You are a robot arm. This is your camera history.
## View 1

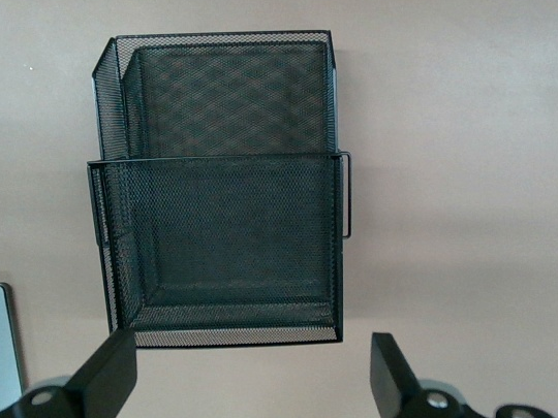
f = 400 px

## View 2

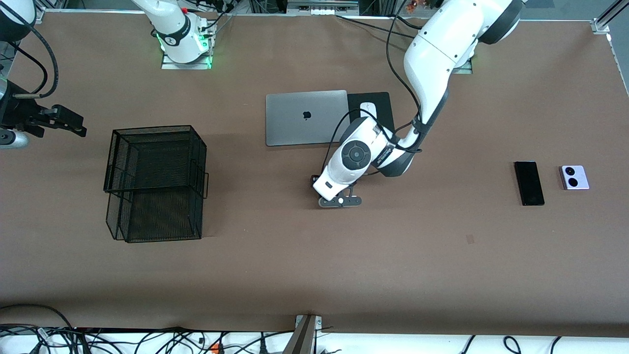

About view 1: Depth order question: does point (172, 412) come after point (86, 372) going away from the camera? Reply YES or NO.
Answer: YES
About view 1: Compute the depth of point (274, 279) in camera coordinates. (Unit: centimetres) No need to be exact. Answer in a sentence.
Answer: The distance from the camera to point (274, 279) is 56 centimetres.
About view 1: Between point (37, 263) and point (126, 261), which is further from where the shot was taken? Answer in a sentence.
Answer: Between point (126, 261) and point (37, 263), the object deeper in the scene is point (37, 263).
